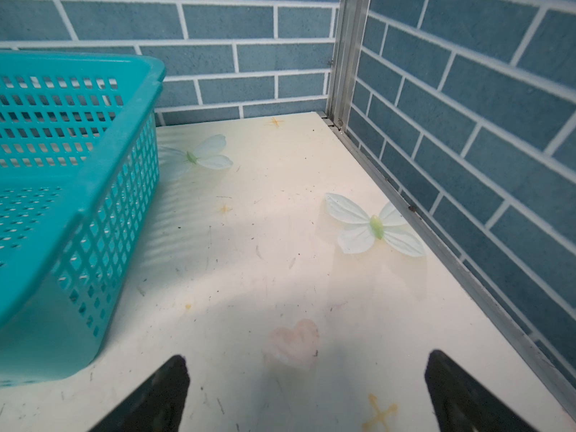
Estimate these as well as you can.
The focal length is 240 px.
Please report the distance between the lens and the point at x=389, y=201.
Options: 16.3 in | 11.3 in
11.3 in

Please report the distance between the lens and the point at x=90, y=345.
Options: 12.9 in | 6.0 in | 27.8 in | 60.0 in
6.0 in

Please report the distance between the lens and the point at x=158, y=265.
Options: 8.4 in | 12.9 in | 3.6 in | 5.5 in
8.4 in

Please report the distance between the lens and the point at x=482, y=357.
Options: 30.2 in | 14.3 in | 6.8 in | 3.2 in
6.8 in

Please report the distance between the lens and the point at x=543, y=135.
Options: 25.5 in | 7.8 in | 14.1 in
7.8 in

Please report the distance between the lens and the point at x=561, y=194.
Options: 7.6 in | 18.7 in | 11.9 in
7.6 in

